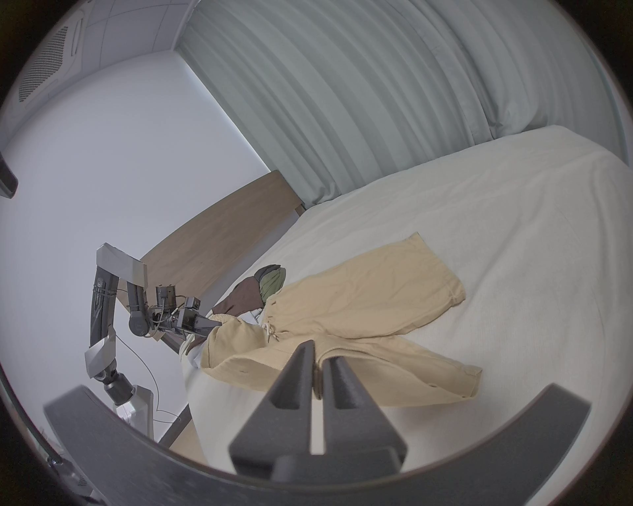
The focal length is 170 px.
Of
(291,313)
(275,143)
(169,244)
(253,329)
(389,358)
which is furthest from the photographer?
(275,143)

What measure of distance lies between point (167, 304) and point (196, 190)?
0.972m

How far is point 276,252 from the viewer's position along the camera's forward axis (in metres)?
0.992

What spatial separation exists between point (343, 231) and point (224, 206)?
2.906ft

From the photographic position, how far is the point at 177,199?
921 mm

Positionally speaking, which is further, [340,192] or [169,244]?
[340,192]

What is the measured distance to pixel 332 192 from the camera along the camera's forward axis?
136.1 cm

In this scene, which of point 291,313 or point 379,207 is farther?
point 379,207

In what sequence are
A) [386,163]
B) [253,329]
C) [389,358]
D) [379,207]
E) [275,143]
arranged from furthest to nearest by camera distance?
1. [275,143]
2. [386,163]
3. [379,207]
4. [253,329]
5. [389,358]

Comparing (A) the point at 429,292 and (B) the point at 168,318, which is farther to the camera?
(B) the point at 168,318

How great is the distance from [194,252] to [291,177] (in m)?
0.961

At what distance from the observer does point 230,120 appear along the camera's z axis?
1.219m

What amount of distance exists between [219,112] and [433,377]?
2.026 metres

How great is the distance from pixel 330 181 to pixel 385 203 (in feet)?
2.512

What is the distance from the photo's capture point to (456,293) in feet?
0.632

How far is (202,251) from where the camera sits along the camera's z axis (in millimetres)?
944

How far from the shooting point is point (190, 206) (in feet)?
3.208

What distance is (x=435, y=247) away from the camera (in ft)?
1.047

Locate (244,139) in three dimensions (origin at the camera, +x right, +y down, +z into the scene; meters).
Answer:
(-0.649, -1.043, 1.311)

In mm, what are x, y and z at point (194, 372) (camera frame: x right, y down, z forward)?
(-435, 423, 454)

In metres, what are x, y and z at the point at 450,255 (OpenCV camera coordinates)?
(0.260, 0.003, 0.277)

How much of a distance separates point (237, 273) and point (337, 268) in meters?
0.855

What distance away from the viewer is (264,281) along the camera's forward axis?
2.069ft
